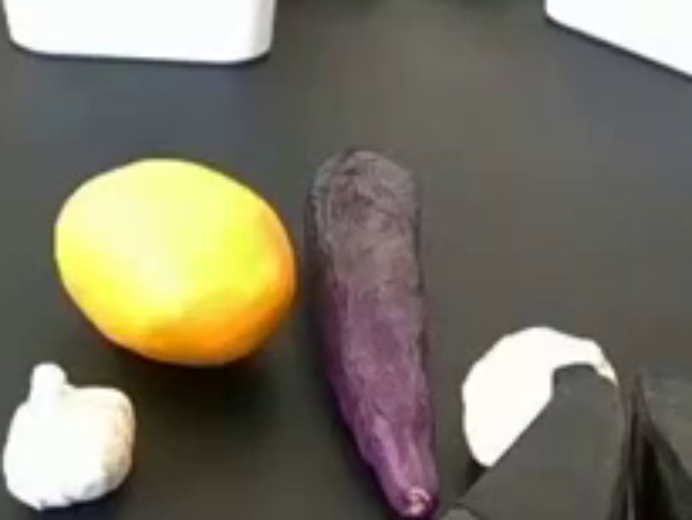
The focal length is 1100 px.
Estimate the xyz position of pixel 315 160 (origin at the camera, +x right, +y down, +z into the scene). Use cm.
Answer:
(-1.1, -4.3, 48.0)

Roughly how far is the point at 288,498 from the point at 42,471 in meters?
0.06

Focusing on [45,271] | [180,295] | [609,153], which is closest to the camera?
[180,295]

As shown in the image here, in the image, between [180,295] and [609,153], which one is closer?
[180,295]

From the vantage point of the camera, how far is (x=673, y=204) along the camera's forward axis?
0.46m

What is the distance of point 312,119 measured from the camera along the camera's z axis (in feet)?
1.68

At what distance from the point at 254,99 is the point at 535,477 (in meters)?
0.46

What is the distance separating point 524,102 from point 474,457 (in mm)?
269

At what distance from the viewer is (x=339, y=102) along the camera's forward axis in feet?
1.74

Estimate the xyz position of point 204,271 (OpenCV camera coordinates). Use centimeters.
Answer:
(-3.8, 0.3, 31.9)

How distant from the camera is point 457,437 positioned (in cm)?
32.6

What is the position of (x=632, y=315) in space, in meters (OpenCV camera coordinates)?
(0.104, 0.020, 0.383)

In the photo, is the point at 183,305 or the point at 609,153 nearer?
the point at 183,305

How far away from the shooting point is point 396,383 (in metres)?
0.31

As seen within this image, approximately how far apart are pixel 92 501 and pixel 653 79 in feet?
1.32

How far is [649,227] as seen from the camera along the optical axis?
0.44 metres

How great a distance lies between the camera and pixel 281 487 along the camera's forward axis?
30.4 centimetres

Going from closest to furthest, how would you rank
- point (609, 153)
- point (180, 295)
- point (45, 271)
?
point (180, 295) < point (45, 271) < point (609, 153)

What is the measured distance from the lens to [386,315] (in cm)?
33.0

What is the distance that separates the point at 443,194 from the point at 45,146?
6.49 inches

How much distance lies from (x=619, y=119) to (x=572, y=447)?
0.47m

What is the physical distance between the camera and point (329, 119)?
1.687 ft
